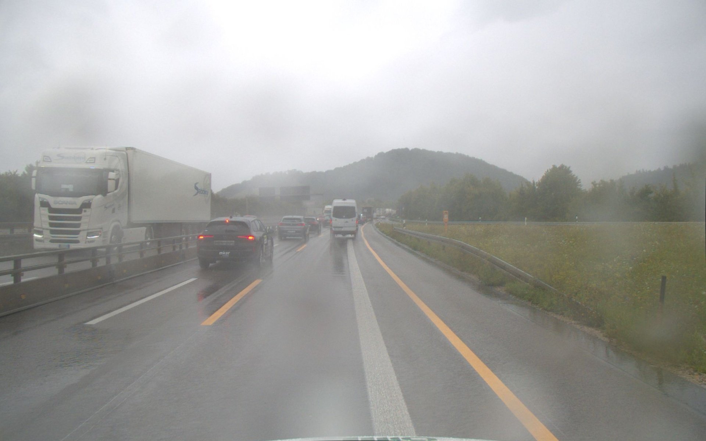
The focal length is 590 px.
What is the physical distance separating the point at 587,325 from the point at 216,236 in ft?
33.3

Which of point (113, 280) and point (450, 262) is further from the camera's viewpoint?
point (450, 262)

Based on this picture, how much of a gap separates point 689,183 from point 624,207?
252 inches

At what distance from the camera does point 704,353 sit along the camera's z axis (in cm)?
673

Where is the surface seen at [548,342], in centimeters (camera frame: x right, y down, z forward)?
(233, 147, 729)

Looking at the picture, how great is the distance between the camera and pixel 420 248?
28.7 meters

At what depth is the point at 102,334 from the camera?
480 inches

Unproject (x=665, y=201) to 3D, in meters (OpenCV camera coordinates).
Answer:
(29.75, -1.46, 57.57)

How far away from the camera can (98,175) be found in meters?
22.1

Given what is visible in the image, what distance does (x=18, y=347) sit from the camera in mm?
9425

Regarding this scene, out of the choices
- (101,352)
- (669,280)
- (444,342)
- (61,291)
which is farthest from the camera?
(669,280)

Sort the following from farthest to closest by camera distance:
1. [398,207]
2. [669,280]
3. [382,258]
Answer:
[398,207] > [382,258] > [669,280]

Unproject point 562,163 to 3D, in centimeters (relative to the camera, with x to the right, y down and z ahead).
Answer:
(2580, -647, 7517)

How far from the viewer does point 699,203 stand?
5446 cm

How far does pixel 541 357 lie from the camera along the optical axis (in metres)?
6.62

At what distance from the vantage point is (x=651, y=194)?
6027cm

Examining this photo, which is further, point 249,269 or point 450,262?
point 450,262

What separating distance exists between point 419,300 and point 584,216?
198 feet

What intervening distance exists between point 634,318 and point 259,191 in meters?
10.3

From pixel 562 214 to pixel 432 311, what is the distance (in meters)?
65.3

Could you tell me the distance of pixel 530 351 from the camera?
6.85 meters

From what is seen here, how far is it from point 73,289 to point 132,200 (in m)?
13.7

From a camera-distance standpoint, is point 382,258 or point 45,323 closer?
point 45,323
